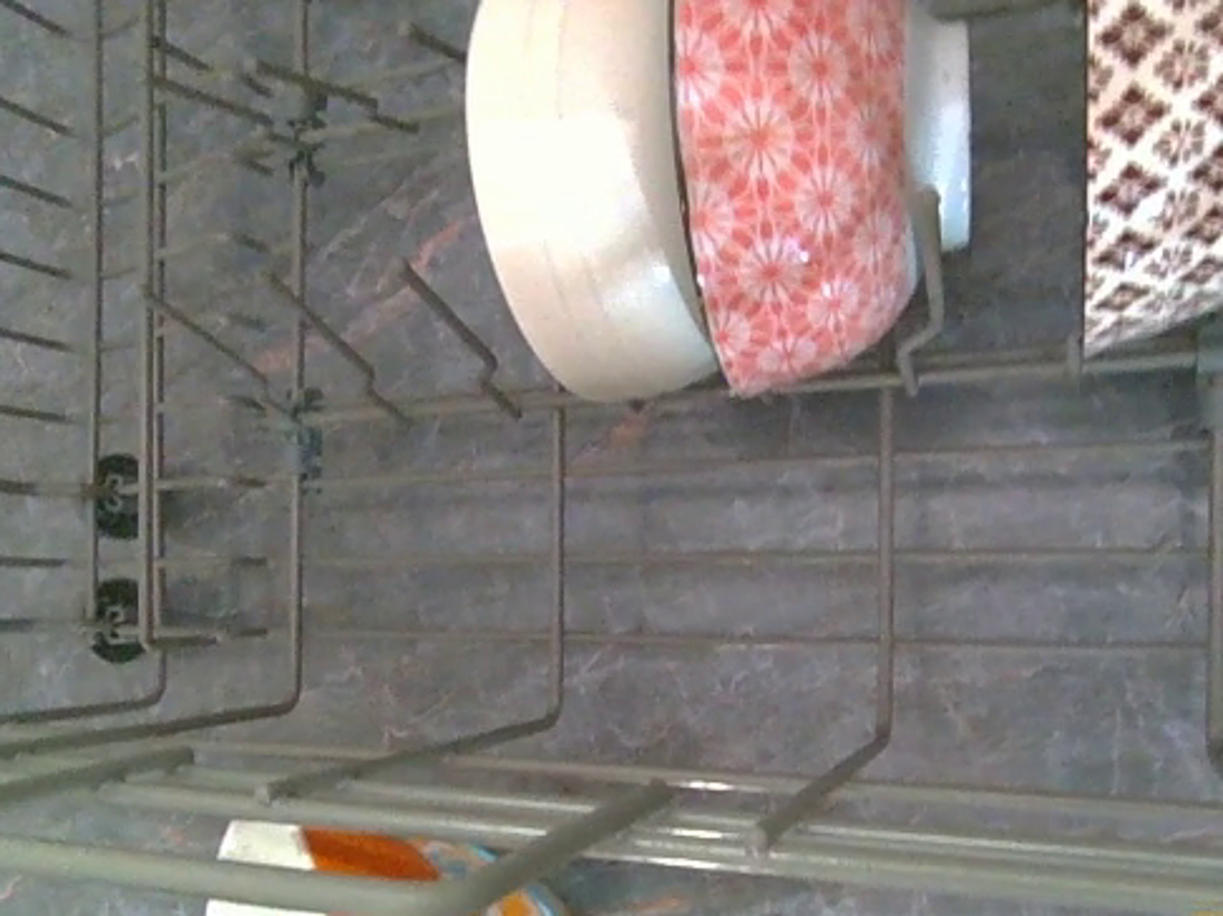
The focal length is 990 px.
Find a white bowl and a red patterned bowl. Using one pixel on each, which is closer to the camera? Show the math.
White bowl: at (572, 86), depth ≈ 21.0 cm
Red patterned bowl: at (788, 86), depth ≈ 18.8 cm
Compare the depths: 18.8 < 21.0
Closer: red patterned bowl
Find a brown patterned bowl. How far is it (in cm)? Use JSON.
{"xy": [1219, 99], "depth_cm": 16.7}
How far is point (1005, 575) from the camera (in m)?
0.309
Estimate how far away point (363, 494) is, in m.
0.390
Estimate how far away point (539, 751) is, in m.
0.363
